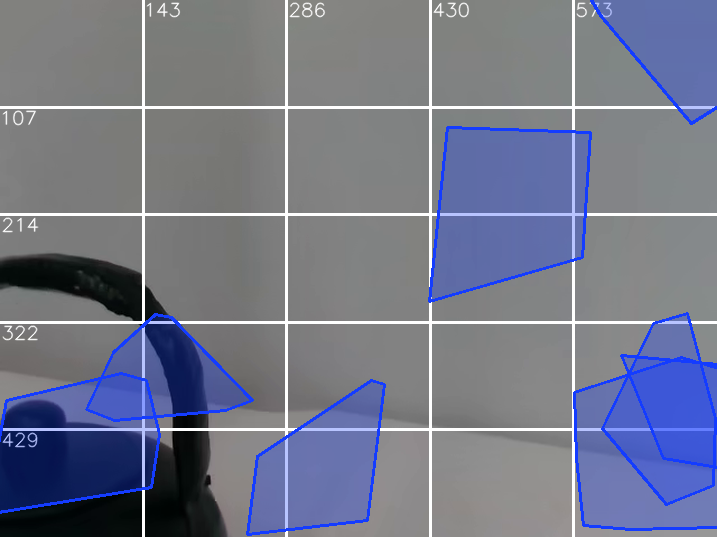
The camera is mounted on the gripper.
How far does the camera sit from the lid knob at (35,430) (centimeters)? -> 22.7 cm
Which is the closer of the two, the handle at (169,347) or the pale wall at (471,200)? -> The handle
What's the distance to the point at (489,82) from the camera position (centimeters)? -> 47.2 cm
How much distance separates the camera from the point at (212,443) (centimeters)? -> 46.5 cm
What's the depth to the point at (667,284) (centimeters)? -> 47.1 cm
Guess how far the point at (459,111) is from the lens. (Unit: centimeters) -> 48.0 cm
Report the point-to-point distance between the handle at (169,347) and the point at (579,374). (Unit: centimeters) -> 35.7 cm
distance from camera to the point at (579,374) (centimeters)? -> 49.7 cm
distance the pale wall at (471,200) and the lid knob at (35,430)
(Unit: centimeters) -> 33.8 cm
